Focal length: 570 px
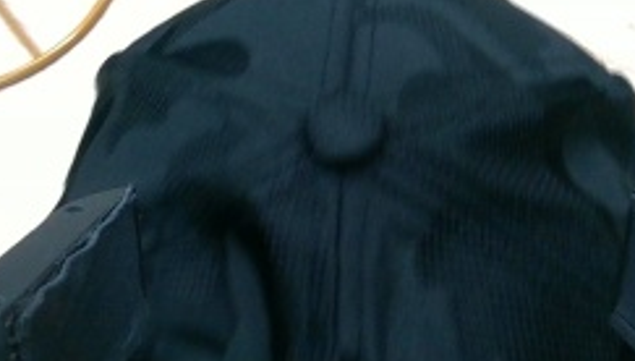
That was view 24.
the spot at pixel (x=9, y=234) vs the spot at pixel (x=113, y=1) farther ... the spot at pixel (x=113, y=1)
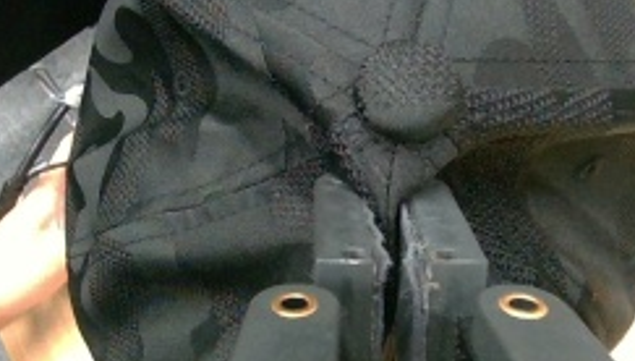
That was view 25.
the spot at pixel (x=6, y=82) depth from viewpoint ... 140.3 cm
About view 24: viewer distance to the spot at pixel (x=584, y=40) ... 27.5 cm
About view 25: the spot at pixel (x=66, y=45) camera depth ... 144.2 cm
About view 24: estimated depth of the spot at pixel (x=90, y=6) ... 30.5 cm
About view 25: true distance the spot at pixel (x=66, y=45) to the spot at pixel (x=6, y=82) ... 16.8 cm
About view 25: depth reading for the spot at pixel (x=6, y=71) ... 138.4 cm
